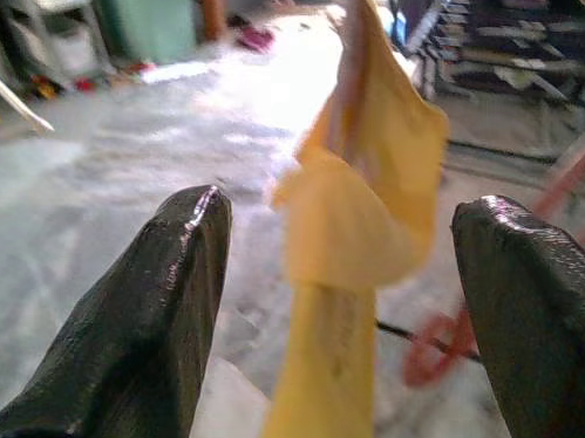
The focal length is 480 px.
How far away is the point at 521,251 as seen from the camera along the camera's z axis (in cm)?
7.5

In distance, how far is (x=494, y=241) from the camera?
84 millimetres

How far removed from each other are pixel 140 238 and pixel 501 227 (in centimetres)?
6.1

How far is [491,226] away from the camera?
3.36 inches

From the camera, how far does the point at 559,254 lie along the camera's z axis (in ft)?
0.238

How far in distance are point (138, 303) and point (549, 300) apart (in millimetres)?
56

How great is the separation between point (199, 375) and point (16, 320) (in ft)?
3.714

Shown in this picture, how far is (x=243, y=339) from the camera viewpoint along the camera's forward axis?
997mm

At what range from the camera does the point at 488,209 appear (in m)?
0.092

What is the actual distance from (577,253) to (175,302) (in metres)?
0.060

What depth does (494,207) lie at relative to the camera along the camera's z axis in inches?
3.61

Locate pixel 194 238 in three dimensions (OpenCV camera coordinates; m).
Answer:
(-0.016, 0.003, 0.075)

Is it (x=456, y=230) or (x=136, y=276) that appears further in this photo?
(x=456, y=230)

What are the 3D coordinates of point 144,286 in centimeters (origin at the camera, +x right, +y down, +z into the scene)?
(-2.0, 0.9, 6.5)

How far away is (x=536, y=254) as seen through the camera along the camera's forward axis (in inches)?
2.88

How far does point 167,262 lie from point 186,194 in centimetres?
2.7

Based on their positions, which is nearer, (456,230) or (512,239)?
(512,239)

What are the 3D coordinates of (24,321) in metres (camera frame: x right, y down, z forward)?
(-0.580, 0.221, 1.032)

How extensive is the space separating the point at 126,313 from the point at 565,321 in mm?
57

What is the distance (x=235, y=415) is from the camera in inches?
34.89
